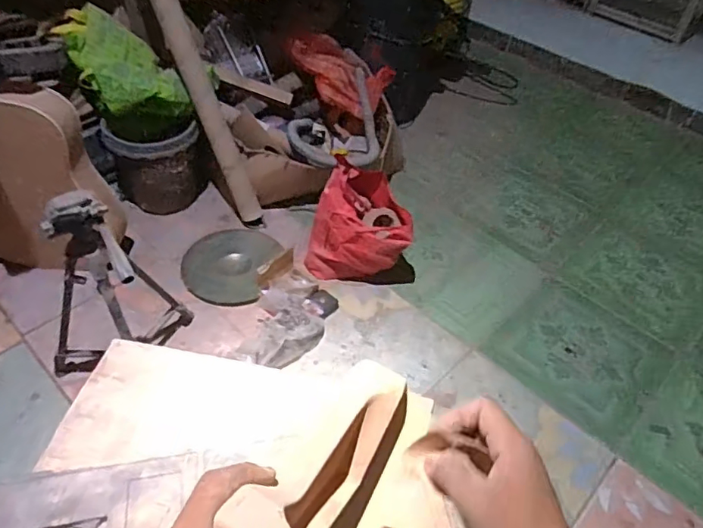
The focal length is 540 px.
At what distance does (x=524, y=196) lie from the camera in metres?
1.755

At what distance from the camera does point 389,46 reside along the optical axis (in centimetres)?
198.1

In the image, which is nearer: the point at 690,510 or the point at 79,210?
the point at 79,210

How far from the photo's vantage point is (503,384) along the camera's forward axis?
1271 mm

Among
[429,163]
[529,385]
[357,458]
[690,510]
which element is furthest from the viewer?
[429,163]

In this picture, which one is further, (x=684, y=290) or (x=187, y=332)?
(x=684, y=290)

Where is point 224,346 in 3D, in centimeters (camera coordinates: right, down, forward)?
(-31.7, 20.7, 134.4)

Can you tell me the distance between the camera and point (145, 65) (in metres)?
1.485

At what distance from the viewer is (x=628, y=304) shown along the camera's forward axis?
1466mm

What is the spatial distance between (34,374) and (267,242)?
26.30 inches

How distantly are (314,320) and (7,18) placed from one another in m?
1.074

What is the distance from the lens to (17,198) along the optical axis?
1.311 metres

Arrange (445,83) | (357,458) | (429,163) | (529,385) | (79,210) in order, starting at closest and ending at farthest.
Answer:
(357,458)
(79,210)
(529,385)
(429,163)
(445,83)

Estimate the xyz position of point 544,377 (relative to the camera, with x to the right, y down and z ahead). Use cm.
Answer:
(47.0, 27.7, 130.8)

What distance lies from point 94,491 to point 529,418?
87.1 cm

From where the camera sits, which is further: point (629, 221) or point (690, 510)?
point (629, 221)

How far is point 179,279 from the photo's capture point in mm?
1498

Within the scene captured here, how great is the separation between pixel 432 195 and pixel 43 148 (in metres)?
1.119

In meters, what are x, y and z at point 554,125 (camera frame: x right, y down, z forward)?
(0.771, -0.525, 2.029)

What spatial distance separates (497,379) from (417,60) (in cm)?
131.5

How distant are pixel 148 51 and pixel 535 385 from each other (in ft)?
4.475

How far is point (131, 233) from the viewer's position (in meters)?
1.541

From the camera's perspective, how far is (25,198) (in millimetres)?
1297
